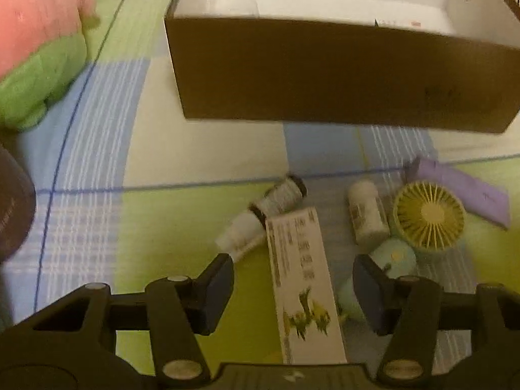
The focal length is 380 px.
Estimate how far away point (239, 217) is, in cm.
28.5
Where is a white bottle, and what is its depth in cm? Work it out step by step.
Location: (369, 223)
Opposite edges: (350, 219), (383, 209)
Apparent span = √((383 − 350)² + (219 − 209)²) = 34 px
Actual span ≈ 2.7 cm
Distance from the camera = focal length × actual span ÷ apparent span = 380 × 2.7 ÷ 34 = 30.2 cm
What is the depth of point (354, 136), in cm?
35.4
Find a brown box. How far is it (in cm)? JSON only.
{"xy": [293, 19], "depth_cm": 25.6}
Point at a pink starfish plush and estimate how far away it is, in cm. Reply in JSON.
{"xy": [13, 40], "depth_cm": 25.0}
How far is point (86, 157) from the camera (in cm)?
31.7
